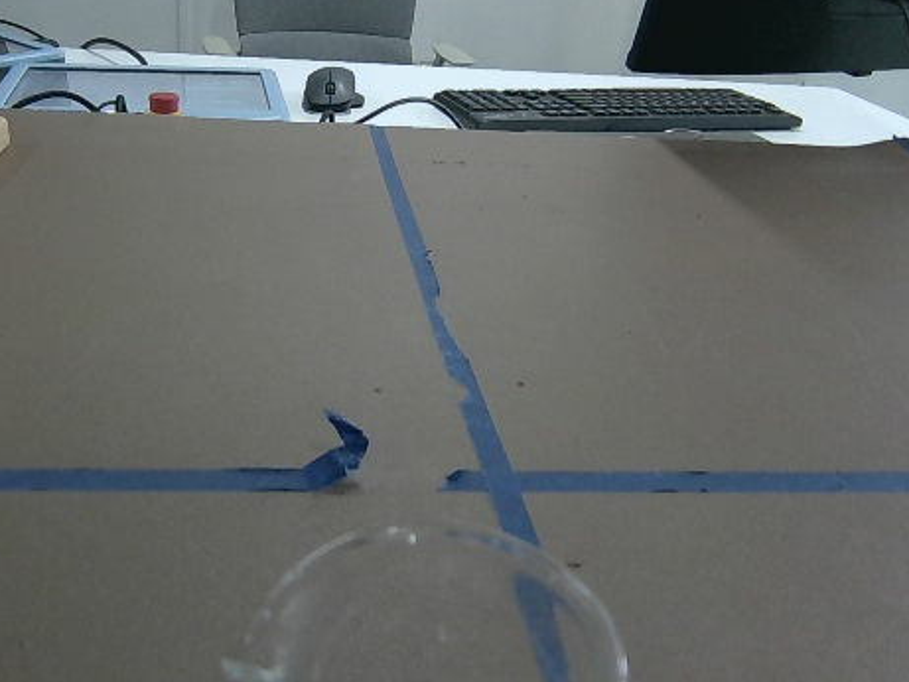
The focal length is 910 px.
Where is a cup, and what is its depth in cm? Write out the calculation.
Location: (411, 637)
Endpoints: (245, 636), (618, 636)
Size in pixels = 618 − 245 = 373 px
Actual size ≈ 8.9 cm
Distance = focal length × actual size / size in pixels = 910 × 8.9 / 373 = 21.7 cm
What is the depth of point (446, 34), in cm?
256.5
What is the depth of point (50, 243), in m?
0.43
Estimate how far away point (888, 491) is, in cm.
30.1
